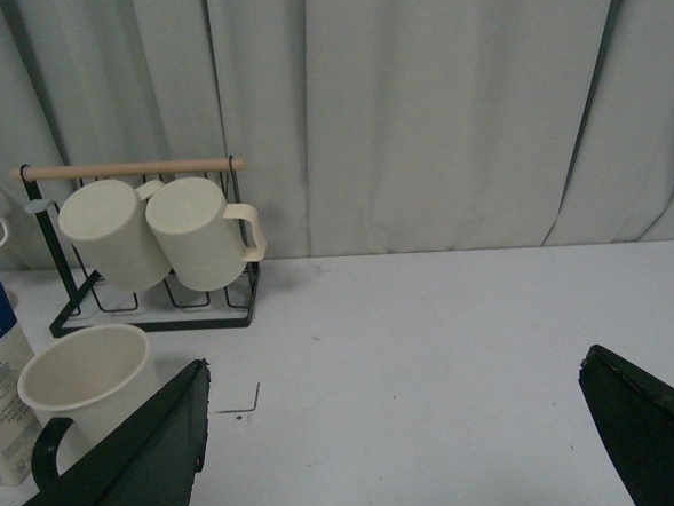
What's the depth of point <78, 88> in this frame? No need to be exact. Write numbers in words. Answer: Fifty centimetres.
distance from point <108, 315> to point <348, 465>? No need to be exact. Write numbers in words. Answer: Thirty-four centimetres.
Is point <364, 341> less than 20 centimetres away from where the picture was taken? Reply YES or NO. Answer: NO.
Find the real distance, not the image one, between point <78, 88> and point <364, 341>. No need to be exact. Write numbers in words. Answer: Forty-two centimetres.
